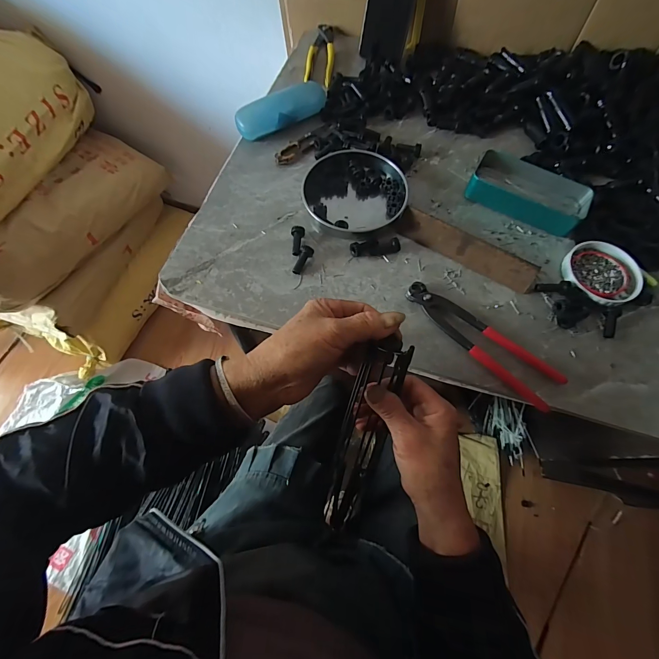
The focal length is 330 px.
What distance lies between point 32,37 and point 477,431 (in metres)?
1.663

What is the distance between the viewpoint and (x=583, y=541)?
103.7cm

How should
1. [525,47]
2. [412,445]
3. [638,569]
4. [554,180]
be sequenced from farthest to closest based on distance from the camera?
[638,569] > [525,47] > [554,180] > [412,445]

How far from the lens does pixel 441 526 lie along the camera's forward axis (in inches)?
10.73

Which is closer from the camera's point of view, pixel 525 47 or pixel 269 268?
pixel 269 268

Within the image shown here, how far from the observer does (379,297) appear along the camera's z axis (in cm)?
41.8

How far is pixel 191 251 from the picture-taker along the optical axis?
441mm

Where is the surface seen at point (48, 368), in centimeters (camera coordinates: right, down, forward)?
(-102.2, 14.0, 121.5)

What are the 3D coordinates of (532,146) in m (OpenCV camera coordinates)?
(0.320, -0.289, 0.528)

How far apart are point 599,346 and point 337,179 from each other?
0.399 meters

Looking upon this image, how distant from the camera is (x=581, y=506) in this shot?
105.7 cm

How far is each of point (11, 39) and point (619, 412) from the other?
1.404 m

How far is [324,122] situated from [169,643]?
633mm

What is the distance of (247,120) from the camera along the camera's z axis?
0.509 metres

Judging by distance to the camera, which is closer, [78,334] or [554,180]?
[554,180]

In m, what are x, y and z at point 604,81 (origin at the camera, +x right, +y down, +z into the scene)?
(0.428, -0.386, 0.521)

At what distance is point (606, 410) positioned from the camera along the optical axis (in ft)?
1.194

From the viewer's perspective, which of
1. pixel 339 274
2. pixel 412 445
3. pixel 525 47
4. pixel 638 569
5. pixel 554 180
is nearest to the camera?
pixel 412 445

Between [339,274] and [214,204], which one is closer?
[339,274]

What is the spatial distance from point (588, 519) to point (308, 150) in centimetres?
132.7

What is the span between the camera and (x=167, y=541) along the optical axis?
0.363 meters

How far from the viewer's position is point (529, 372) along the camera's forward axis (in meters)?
0.384

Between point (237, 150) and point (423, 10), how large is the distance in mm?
425
